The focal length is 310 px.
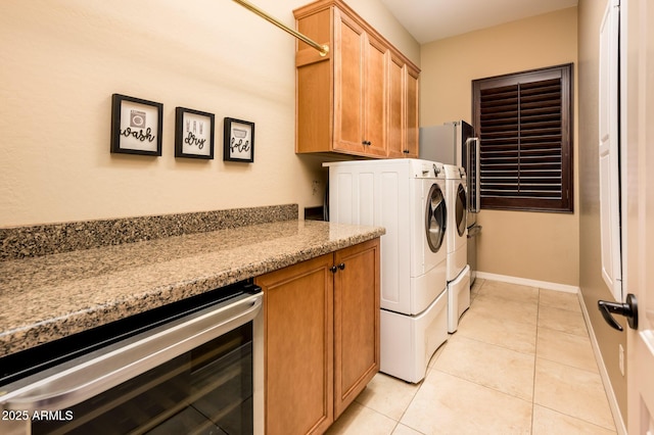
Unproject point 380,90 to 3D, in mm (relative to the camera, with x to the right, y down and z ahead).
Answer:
(440, -1043, 2543)

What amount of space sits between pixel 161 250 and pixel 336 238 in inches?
27.7

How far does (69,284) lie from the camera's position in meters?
0.76

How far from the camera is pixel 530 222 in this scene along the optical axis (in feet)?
11.8

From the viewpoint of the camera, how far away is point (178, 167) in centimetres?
152

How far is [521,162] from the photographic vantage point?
11.8 ft

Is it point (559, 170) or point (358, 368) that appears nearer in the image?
point (358, 368)

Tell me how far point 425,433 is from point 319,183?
1.71 m

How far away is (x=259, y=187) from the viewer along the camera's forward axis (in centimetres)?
195

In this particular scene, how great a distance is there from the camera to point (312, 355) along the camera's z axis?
1261 mm

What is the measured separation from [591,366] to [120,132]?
118 inches

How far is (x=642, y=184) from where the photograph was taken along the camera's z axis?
567mm

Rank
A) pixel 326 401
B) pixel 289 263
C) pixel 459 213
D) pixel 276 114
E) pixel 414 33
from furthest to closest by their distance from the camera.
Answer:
pixel 414 33 > pixel 459 213 > pixel 276 114 > pixel 326 401 > pixel 289 263

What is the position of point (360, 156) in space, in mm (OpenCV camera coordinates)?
(272, -498, 2541)

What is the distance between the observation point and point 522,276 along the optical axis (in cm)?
368

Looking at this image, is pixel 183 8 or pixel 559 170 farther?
pixel 559 170

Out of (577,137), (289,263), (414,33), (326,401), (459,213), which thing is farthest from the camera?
(414,33)

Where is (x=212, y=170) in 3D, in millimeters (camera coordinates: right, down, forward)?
(-622, -257, 1677)

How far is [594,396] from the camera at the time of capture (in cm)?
173

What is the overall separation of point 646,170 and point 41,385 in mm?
1136

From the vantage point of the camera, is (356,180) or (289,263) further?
(356,180)

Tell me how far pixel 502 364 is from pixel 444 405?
2.13 ft

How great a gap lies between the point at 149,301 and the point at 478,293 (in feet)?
11.4
